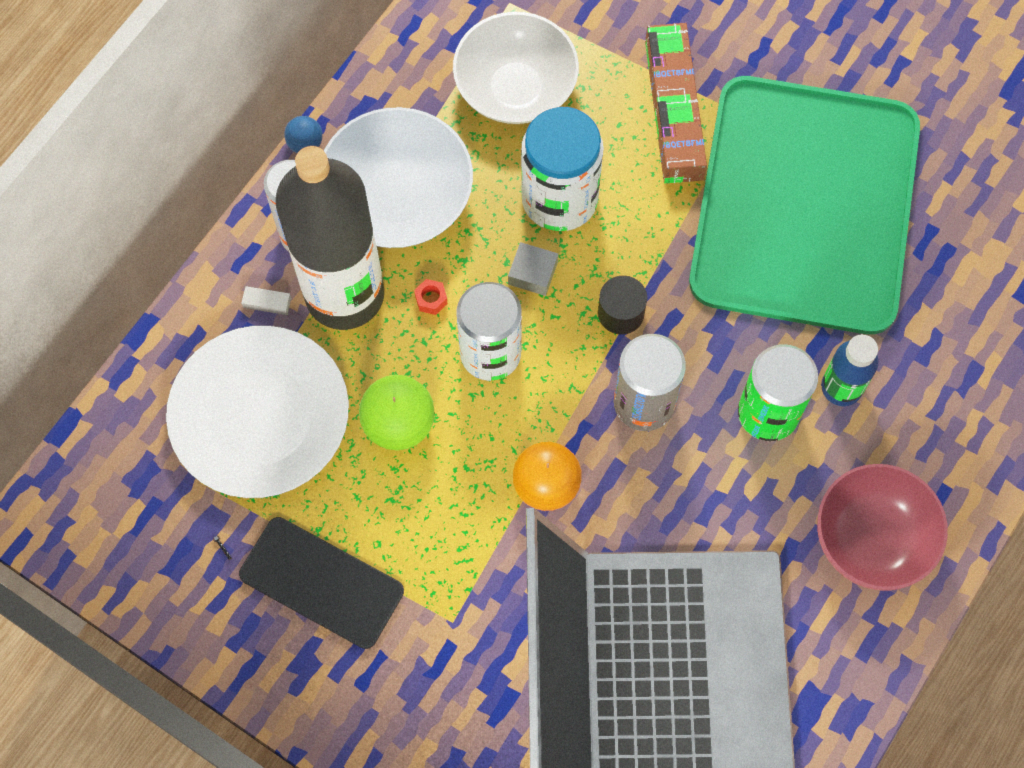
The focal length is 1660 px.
Q: camera to the box located at (675, 103) distance pls
In metres, please.
A: 1.9m.
Q: Along the viewing direction, how far away is the jar located at (561, 168)? In metres, please.
A: 1.7m.
Q: Taking depth into account, what's the distance between the jar located at (561, 168) and the box located at (675, 103)? In metres, please.
A: 0.2m.
Q: Compute the depth of the bottle located at (331, 239) in camera coordinates. In metres, please.
A: 1.6m.
Q: The point at (586, 568) nearer to the lens than the point at (61, 622)?
A: Yes.
Q: Tell me the depth offset from the point at (350, 285) to the point at (62, 83). In metres, please.
A: 1.1m.
Q: What's the camera depth reading for the point at (757, 164)? In metres, please.
A: 1.9m.
